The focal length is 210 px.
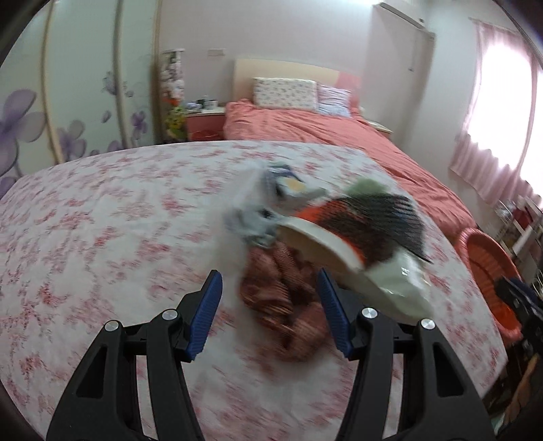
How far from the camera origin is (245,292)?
0.151m

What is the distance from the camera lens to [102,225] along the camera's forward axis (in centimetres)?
21.1

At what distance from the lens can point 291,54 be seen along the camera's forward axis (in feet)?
5.800

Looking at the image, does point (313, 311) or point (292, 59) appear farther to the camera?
point (292, 59)

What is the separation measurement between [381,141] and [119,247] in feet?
6.274

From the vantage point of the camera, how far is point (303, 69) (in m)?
1.837

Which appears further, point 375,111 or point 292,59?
point 375,111

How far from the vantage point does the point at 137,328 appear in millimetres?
66

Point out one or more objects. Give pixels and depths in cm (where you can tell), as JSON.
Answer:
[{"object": "brown striped cloth", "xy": [285, 305], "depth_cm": 14.1}, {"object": "mesh sheet", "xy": [380, 217]}]

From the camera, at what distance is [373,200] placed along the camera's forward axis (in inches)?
7.56

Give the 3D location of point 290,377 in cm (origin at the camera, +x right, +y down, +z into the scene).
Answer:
(1.5, 11.4, 12.2)

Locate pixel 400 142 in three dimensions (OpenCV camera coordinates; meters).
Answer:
(2.064, -1.247, 2.690)

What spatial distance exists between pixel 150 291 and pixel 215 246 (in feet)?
0.268

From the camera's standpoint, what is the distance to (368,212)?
0.603 ft

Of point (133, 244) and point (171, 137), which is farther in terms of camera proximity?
point (171, 137)

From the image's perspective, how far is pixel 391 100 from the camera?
2.223m

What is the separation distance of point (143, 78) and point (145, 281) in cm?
217.1

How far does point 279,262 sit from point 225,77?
2.381 meters
